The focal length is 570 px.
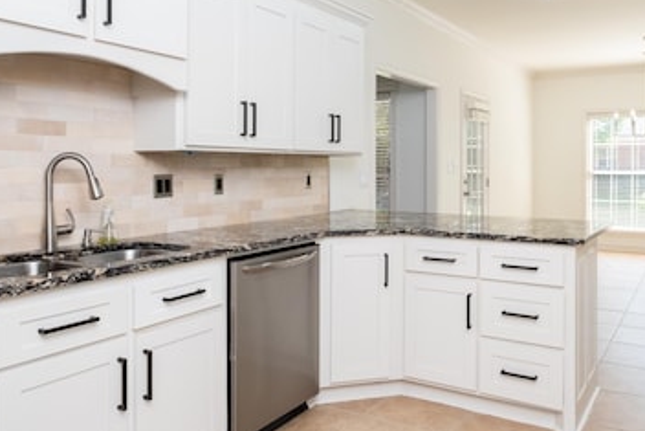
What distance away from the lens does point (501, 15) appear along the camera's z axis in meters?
5.18

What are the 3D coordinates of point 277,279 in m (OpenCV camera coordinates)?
(-0.19, 0.28, 2.70)

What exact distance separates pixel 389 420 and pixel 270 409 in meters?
0.61

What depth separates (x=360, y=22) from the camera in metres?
3.74

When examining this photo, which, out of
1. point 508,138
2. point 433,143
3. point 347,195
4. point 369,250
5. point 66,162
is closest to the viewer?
point 66,162

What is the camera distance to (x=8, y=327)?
178 cm

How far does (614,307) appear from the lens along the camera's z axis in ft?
15.9

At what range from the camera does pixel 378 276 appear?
3.10 metres

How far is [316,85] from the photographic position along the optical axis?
133 inches

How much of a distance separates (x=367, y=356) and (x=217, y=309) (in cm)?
103

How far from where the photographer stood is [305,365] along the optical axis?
116 inches

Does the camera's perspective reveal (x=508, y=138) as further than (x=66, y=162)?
Yes

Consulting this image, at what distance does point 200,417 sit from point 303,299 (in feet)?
2.33

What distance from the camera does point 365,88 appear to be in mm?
4287

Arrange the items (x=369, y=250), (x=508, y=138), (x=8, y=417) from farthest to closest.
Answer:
(x=508, y=138) → (x=369, y=250) → (x=8, y=417)

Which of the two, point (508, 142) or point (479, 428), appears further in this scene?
point (508, 142)

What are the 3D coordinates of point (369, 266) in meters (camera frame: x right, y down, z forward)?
(0.26, 0.27, 3.09)

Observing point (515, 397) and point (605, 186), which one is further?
point (605, 186)

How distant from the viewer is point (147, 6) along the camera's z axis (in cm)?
238

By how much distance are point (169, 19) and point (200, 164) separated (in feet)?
2.83

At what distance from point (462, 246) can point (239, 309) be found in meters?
1.15

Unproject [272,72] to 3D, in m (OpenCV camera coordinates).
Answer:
(-0.26, -0.77, 3.07)

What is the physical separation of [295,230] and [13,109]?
1.35 meters
